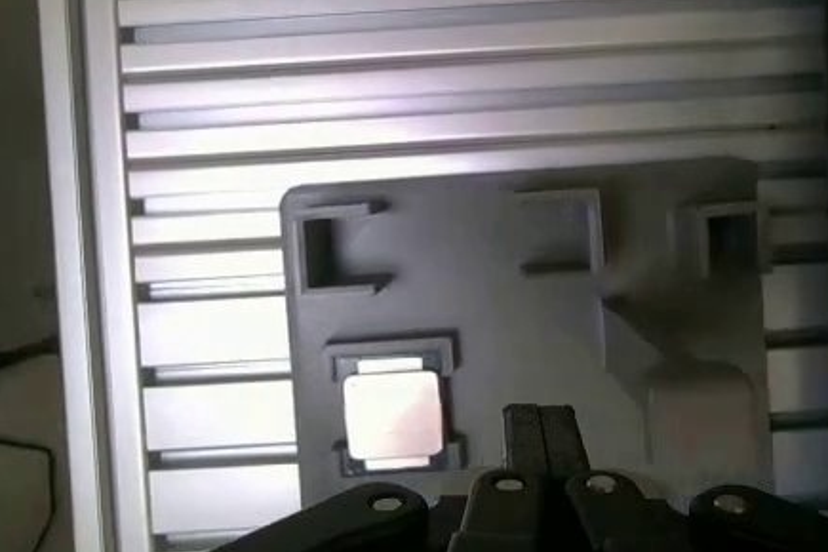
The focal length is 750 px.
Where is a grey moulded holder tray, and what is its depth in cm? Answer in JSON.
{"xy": [594, 290], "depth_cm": 33.7}
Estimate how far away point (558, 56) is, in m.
0.342
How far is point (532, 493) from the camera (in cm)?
10.4
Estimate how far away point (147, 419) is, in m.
0.343
